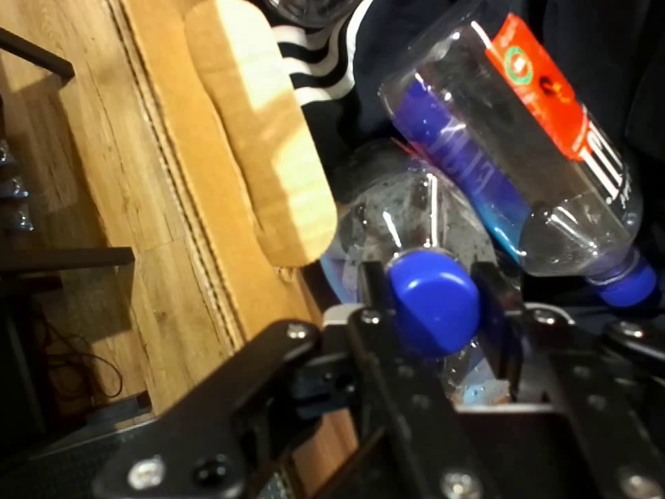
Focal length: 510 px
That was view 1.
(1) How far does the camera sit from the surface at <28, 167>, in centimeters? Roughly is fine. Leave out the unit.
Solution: 136
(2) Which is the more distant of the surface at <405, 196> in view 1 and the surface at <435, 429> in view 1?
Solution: surface at <405, 196> in view 1
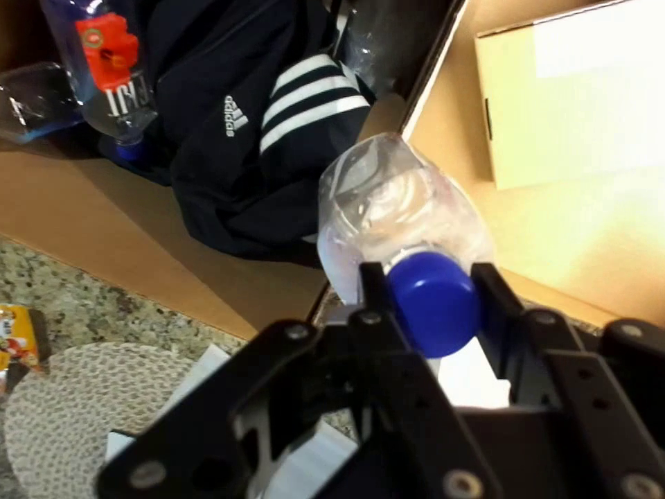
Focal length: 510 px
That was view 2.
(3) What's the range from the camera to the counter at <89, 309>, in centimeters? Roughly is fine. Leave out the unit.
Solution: 57
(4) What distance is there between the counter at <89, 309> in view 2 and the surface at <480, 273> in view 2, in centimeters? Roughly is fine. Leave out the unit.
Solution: 53
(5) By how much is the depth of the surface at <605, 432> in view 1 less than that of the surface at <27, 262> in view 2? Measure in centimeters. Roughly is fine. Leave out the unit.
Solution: 48
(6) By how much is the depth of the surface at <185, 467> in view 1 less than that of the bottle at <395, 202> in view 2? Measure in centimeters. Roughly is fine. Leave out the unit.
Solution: 11
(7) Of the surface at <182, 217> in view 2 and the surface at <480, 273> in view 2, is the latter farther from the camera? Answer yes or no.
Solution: no
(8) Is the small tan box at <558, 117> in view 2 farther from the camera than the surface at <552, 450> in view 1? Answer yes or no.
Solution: yes
